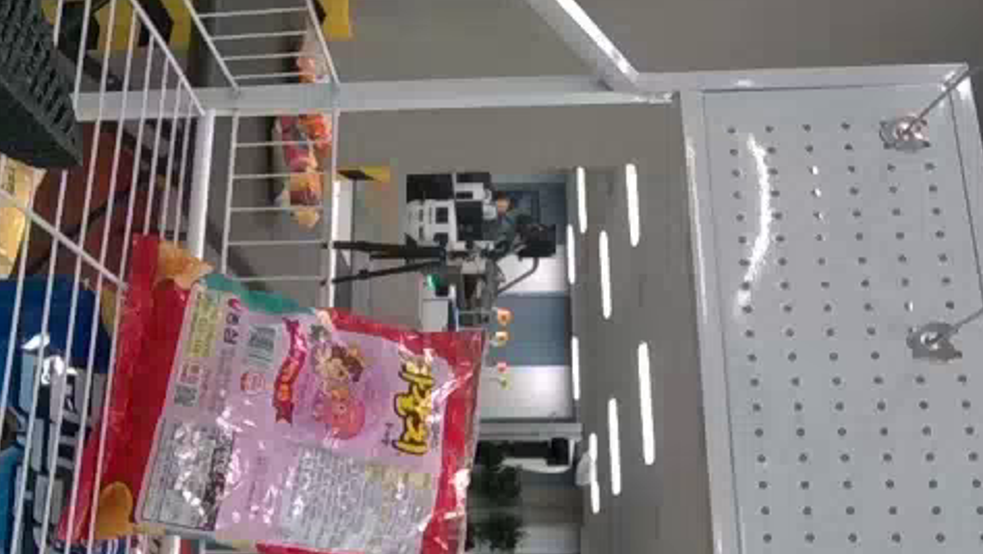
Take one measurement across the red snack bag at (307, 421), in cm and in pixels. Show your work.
Physical size ≈ 22.0 cm
Edge pixels: (116, 389), (474, 449)
Size in the image = √((474 - 116)² + (449 - 389)²) = 363 px
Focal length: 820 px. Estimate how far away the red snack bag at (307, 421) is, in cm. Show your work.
Depth = focal length · physical size / size in the image = 820 · 22.0 / 363 = 49.7 cm
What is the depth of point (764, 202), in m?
0.54
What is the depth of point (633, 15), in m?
1.95
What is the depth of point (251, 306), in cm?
46.8
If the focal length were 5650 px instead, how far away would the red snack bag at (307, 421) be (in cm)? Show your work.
Depth = focal length · physical size / size in the image = 5650 · 22.0 / 363 = 342.4 cm
